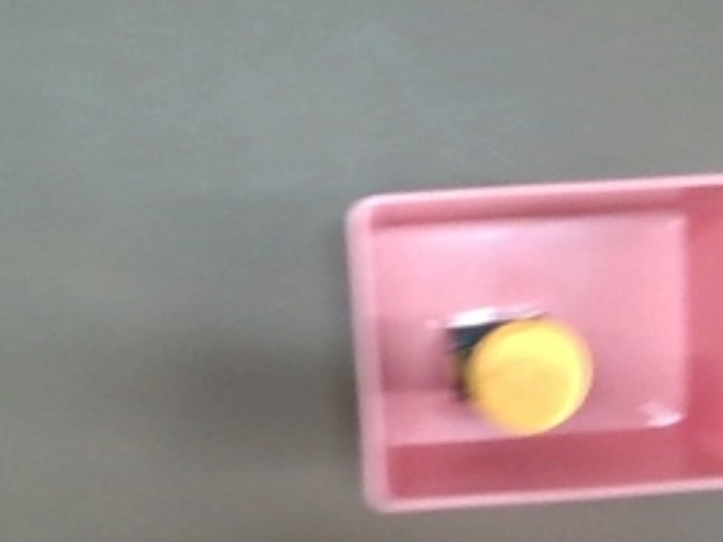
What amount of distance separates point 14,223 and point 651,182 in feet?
0.798

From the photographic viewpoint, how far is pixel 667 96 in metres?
0.431

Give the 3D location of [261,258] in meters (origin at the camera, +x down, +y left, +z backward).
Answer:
(-0.004, 0.040, -0.427)

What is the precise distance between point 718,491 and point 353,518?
15.6 cm

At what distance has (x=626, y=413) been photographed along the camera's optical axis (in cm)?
43.2

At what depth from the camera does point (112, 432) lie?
1.395 ft

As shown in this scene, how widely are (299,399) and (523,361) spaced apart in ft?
0.378

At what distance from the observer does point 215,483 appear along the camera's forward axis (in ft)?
1.402

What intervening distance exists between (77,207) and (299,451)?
132 millimetres

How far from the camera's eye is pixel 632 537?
1.424 feet

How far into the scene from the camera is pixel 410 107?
0.428 meters

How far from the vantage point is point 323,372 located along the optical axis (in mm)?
428

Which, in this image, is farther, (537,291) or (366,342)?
(537,291)

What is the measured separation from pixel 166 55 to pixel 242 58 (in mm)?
29

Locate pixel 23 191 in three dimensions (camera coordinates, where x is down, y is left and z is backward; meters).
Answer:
(-0.030, 0.134, -0.422)

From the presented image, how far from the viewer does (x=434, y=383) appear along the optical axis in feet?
1.407

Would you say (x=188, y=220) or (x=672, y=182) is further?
(x=188, y=220)

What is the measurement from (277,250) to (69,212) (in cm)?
8.4

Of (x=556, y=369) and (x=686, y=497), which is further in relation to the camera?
(x=686, y=497)

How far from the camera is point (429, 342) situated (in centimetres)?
42.8

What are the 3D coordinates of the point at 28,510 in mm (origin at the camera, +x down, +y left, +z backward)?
(99, 138, -424)
